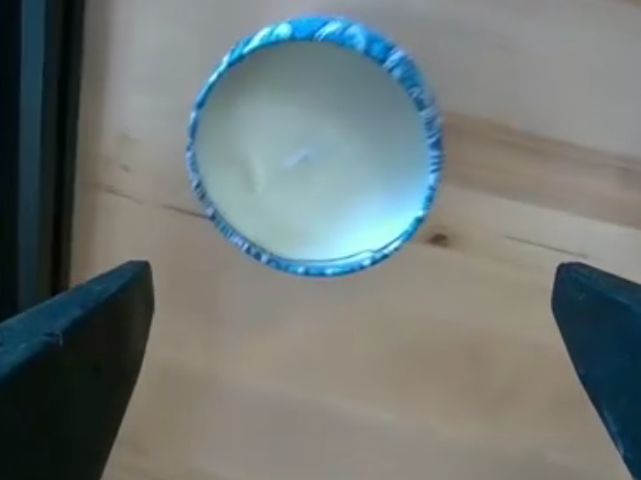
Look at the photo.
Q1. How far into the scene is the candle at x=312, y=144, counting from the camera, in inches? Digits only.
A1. 5.1

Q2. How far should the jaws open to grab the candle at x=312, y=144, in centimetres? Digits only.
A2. 6.0

